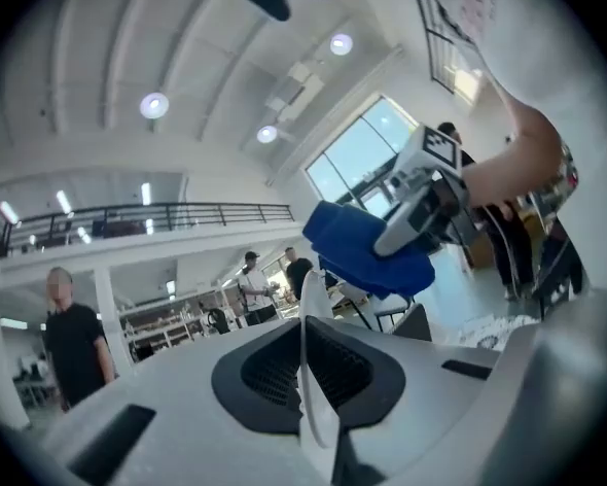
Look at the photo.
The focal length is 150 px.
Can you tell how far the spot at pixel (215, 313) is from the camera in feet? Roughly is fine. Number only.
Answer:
4
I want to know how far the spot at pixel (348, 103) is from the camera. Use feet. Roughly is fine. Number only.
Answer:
11
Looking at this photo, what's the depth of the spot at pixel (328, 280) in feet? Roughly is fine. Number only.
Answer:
15
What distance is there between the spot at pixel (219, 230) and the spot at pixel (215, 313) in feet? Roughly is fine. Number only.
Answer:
7
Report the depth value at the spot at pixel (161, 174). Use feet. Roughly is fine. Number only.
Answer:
10
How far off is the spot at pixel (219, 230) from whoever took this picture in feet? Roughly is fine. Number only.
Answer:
10
